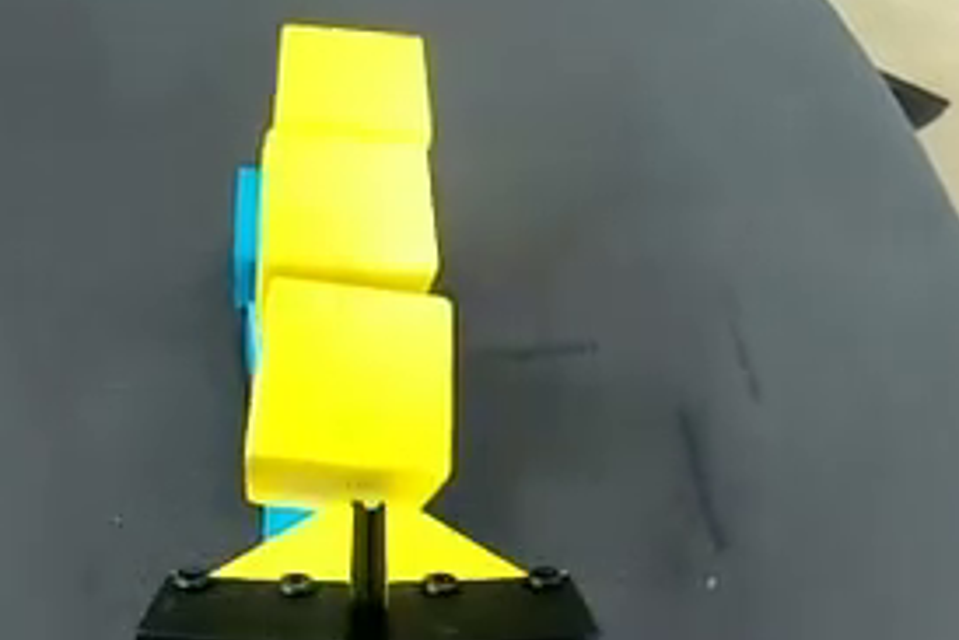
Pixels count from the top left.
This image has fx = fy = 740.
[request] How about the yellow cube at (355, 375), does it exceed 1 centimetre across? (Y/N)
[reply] Y
